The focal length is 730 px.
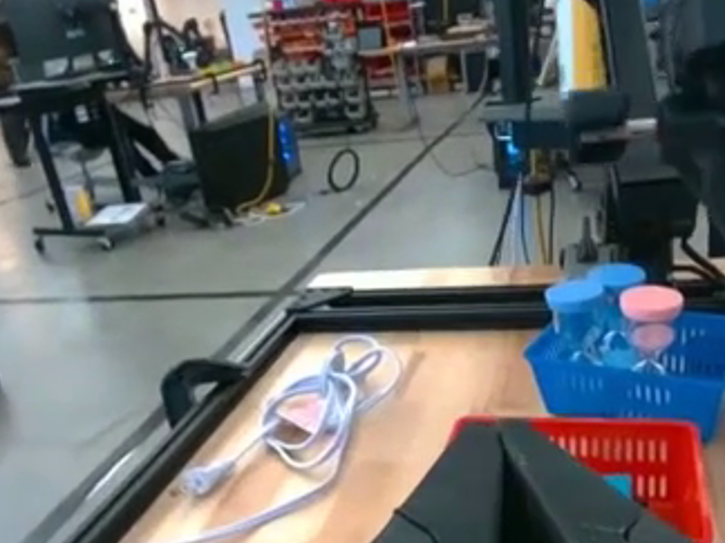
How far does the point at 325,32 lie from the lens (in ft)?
17.01

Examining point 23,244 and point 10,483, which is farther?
point 23,244

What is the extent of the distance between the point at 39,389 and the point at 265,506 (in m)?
2.51

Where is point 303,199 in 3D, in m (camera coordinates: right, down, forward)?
(-0.356, -0.441, 4.639)

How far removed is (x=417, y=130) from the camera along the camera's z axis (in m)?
5.72

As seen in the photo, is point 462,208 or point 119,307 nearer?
point 119,307

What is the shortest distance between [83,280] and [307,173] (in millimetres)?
1910

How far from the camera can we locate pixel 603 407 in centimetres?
52.0

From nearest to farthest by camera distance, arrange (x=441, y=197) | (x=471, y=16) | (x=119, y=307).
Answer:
(x=119, y=307) → (x=441, y=197) → (x=471, y=16)

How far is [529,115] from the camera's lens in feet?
3.44

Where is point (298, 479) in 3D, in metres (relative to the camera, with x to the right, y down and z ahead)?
(-0.046, 0.154, 0.532)

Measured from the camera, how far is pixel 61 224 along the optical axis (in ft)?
15.13

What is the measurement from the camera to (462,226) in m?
3.67

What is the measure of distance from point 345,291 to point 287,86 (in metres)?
4.75

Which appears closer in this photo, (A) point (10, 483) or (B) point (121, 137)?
(A) point (10, 483)

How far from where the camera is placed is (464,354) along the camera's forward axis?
677 millimetres

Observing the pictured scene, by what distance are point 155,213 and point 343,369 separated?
4.28m

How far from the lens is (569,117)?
1.428 feet

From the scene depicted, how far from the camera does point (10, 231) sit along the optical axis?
16.405ft

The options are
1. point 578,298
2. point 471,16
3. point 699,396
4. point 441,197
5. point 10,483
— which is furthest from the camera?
point 471,16

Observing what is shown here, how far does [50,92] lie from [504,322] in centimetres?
373.3

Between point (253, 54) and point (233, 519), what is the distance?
513.3 centimetres

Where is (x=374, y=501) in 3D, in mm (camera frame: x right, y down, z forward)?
(9, 159, 492)
